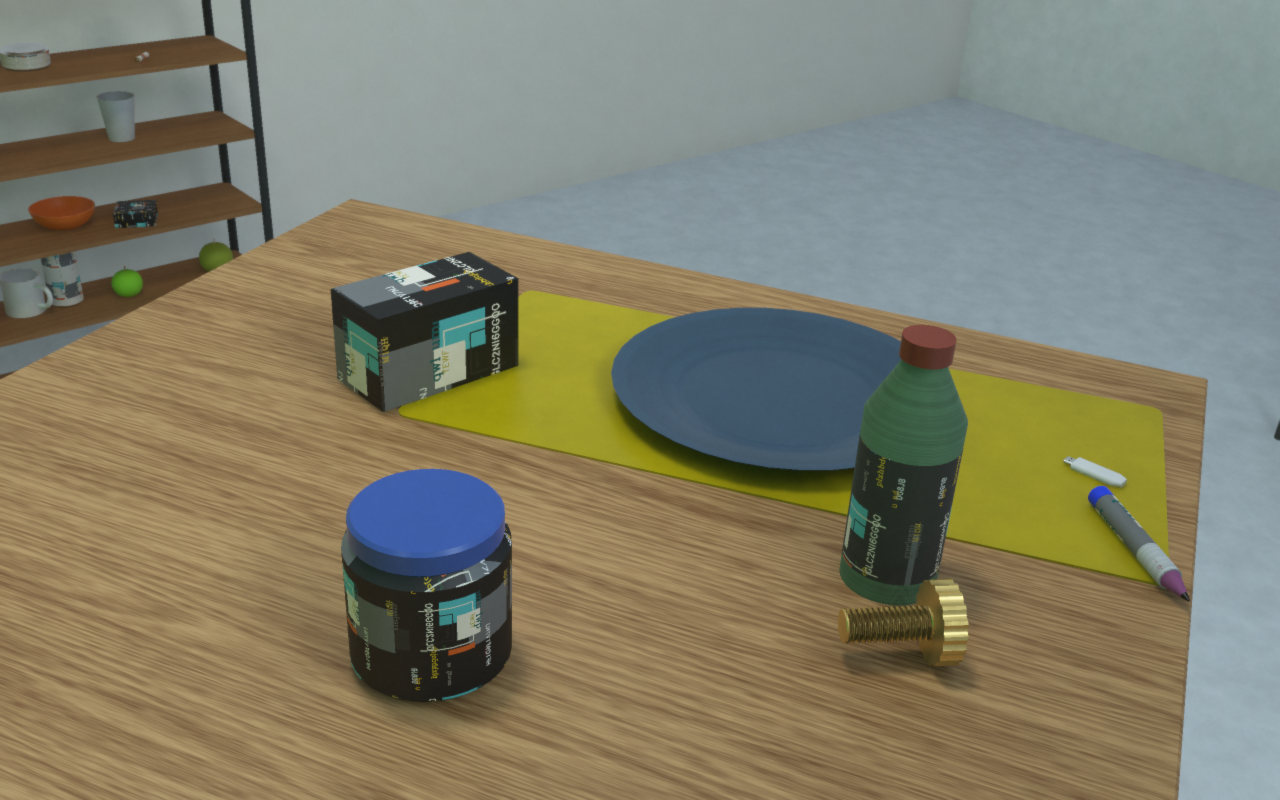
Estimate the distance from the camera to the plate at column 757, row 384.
0.99 meters

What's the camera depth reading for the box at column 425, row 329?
0.92 meters

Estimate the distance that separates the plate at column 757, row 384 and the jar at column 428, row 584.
0.42 meters

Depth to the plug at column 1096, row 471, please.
0.89 meters

